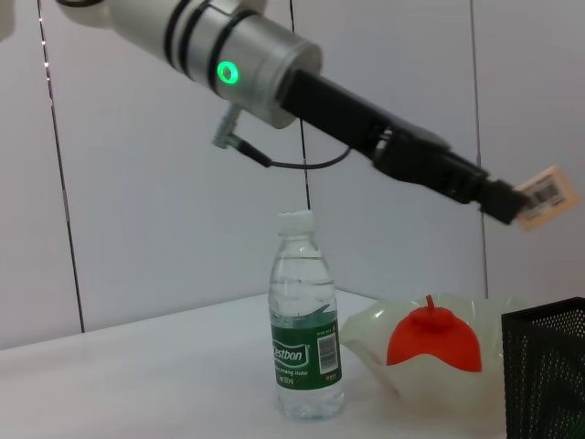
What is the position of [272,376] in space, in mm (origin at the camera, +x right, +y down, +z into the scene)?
(-27, 162, 578)

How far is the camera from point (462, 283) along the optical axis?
69.2cm

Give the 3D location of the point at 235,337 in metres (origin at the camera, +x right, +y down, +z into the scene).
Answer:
(-0.083, 0.153, 0.727)

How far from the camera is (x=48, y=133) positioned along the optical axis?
792 mm

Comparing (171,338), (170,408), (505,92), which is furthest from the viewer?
(171,338)

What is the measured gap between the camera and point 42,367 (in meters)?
0.675

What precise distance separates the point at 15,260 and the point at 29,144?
0.535ft

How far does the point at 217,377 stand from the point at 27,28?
55.1 cm

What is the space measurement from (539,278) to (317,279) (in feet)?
0.887

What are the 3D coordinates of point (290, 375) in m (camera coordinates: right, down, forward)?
(-0.007, 0.130, 0.468)

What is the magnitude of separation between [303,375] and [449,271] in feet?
1.043

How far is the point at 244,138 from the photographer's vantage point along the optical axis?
93.7 cm

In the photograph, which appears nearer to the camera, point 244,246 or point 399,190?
point 399,190

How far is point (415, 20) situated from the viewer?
0.706m

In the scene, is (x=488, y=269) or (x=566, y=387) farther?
(x=488, y=269)

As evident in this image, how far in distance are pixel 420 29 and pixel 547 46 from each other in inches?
7.42

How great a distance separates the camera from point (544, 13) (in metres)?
0.548

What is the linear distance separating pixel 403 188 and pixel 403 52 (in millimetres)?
181

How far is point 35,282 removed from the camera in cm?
79.1

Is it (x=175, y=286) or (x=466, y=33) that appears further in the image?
(x=175, y=286)

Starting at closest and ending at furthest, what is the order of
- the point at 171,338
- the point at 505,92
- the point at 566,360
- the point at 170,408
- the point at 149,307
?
the point at 566,360
the point at 170,408
the point at 505,92
the point at 171,338
the point at 149,307

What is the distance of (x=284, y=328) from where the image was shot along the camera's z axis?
46.4 centimetres

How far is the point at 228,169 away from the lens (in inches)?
36.39
